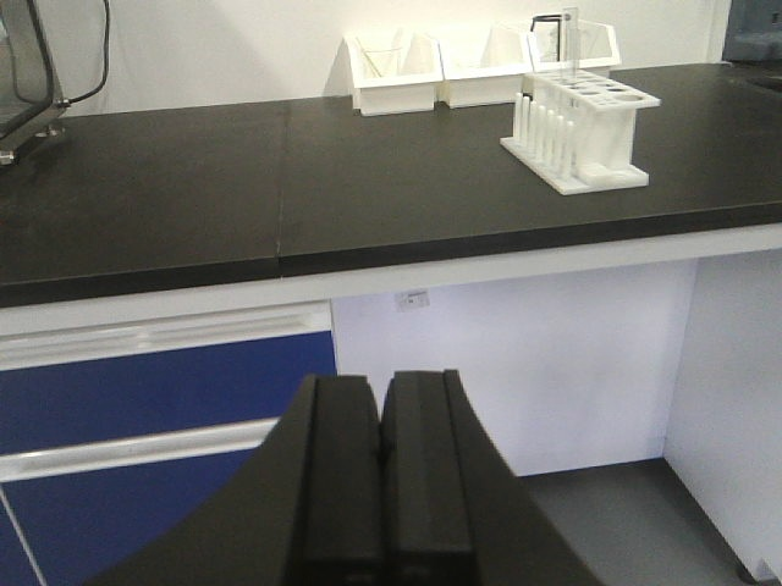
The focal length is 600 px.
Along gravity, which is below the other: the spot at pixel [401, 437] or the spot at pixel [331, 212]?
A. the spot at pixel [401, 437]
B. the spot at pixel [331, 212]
B.
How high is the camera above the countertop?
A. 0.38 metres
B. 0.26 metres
B.
